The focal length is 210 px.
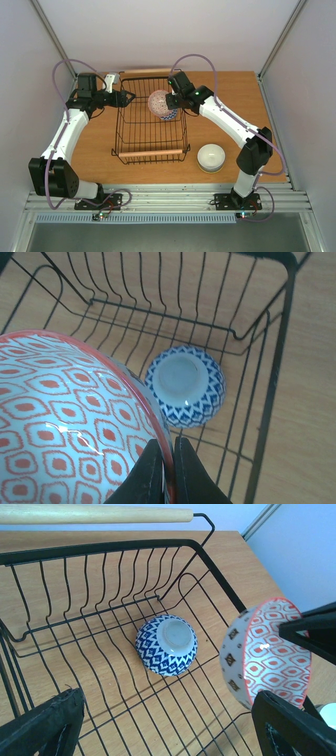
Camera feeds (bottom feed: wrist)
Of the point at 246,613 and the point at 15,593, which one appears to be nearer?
the point at 246,613

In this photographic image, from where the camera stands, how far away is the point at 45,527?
0.409 meters

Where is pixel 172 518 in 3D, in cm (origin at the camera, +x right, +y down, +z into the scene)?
(0.8, -15.1, 28.1)

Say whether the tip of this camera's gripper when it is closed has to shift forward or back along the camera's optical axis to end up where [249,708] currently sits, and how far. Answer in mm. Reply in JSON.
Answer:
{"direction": "forward", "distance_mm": 77}

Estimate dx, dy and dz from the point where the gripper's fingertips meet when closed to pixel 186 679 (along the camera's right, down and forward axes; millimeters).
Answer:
(39, 66, 306)

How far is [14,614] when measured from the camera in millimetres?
322

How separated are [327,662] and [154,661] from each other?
2.018 feet

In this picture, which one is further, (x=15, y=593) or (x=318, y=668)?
(x=318, y=668)

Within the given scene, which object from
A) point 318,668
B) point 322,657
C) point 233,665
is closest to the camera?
point 233,665

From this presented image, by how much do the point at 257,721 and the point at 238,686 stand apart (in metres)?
0.082

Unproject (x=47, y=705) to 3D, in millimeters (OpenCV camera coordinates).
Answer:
(-42, 27, 73)

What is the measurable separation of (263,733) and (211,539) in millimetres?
687

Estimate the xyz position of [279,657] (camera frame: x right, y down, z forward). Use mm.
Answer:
(129, 33, 234)

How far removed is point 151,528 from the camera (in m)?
0.557

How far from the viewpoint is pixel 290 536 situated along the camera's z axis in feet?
2.310

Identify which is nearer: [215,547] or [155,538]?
[155,538]

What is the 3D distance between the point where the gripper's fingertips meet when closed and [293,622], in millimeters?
181

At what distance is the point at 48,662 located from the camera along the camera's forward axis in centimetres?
31.3

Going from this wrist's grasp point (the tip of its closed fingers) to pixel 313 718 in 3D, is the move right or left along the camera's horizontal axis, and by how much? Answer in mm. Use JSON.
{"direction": "right", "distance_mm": 46}

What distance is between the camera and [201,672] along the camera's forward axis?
0.422 metres

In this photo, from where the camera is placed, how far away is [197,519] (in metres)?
0.618

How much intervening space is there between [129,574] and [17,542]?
0.703 ft

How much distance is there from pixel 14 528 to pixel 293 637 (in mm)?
494

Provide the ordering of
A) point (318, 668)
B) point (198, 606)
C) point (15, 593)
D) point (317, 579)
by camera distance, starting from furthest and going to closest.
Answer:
point (317, 579)
point (318, 668)
point (198, 606)
point (15, 593)

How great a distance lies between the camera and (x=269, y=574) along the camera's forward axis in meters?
0.788

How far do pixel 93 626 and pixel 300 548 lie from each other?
2.359ft

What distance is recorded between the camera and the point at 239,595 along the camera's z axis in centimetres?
60.2
